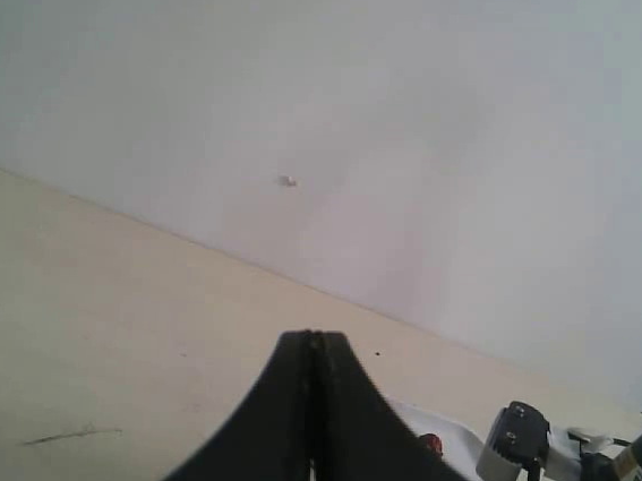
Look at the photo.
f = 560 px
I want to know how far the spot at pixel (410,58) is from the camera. Approximately 63.5 cm.
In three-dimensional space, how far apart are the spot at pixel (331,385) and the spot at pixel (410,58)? Looks like 59.9 cm.
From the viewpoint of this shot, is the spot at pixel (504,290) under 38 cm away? no
